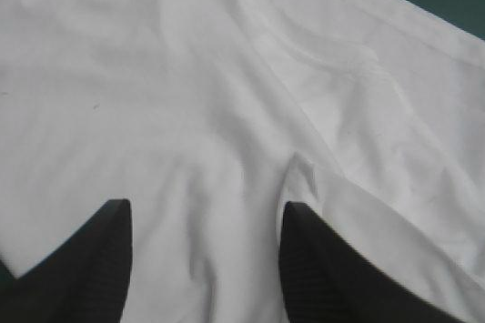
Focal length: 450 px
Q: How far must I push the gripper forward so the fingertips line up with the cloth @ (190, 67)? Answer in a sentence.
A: For the fingertips to be even with the cloth @ (190, 67), the arm must advance 241 millimetres.
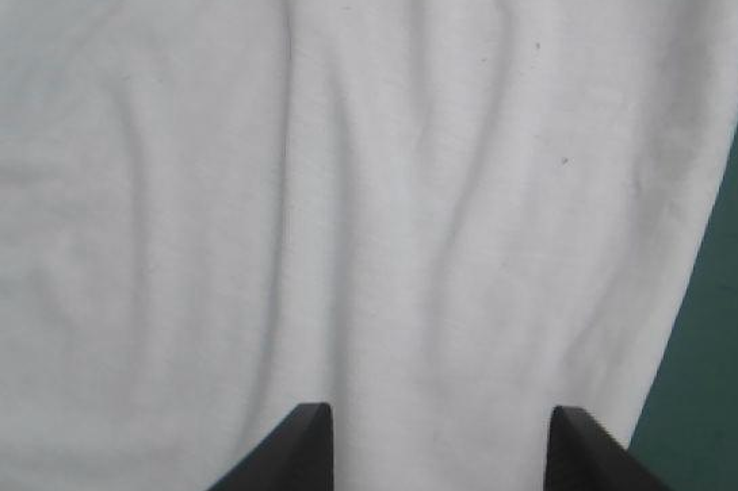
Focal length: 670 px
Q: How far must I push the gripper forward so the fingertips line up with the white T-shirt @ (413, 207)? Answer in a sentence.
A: For the fingertips to be even with the white T-shirt @ (413, 207), the arm must advance 155 millimetres.
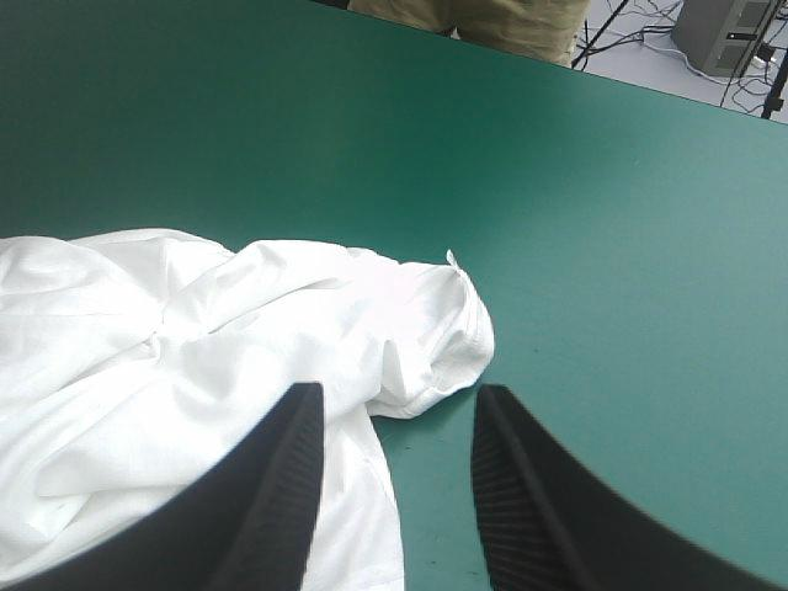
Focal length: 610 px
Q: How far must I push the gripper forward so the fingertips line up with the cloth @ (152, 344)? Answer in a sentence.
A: For the fingertips to be even with the cloth @ (152, 344), the arm must advance 215 millimetres.
